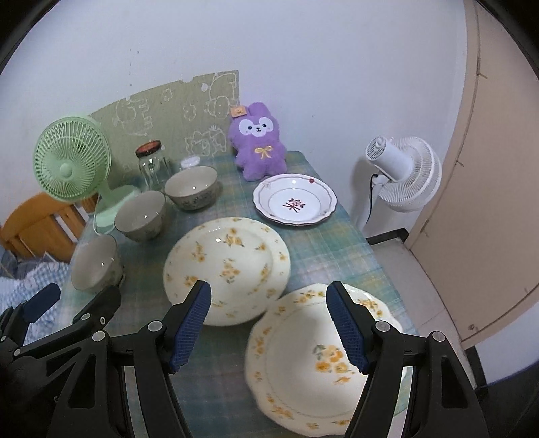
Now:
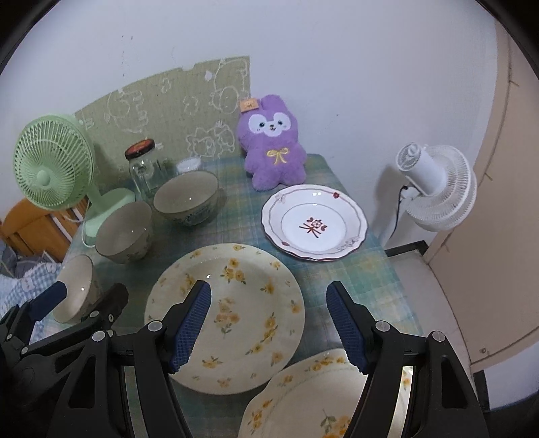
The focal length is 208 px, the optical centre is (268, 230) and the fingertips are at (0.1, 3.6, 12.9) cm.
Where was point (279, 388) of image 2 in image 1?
[275, 317]
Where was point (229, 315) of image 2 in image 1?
[232, 270]
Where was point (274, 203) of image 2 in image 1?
[262, 188]
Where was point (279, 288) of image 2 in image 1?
[269, 245]
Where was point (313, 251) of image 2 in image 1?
[294, 220]
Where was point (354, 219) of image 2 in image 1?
[326, 197]
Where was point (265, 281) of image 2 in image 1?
[258, 242]
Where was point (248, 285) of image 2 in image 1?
[245, 246]
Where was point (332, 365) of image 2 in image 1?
[315, 298]
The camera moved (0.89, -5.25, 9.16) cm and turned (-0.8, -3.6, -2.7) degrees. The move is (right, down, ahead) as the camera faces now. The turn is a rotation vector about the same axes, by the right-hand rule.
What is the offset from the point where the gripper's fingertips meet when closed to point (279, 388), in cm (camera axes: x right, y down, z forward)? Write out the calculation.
Match in image 1: (275, 317)
Lens distortion: too large to triangulate
Depth ≈ 17.2 cm
Right of the camera ≈ 1.2 cm
Down from the camera ≈ 16.6 cm
Offset = (right, down, depth) − fingertips = (1.2, 16.6, 17.2) − (0.1, 3.6, 12.9) = (1.1, 13.0, 4.3) cm
Between the fingers? no
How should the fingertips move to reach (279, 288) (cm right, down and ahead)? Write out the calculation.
Match in image 1: (269, 245)
Lens distortion: small
Without the rotation = (269, 245) rotated by (0.8, 3.6, 2.7) degrees = (281, 242)
Parallax in y = 242 − 288 = -46 px
Pixels from centre = 242 − 230 = 12 px
Depth = (focal length × move down − pixels from centre × move ahead) ÷ parallax = (208 × (-5.25) − 12 × 9.16) ÷ (-46) = (-1092 − 109.92) ÷ (-46) = -1201.92 ÷ (-46) = 26.1 cm
Right of the camera ≈ 1.5 cm
Down from the camera ≈ 7.5 cm
Offset = (right, down, depth) − fingertips = (1.5, 7.5, 26.1) − (0.1, 3.6, 12.9) = (1.4, 3.9, 13.2) cm
Between the fingers? no
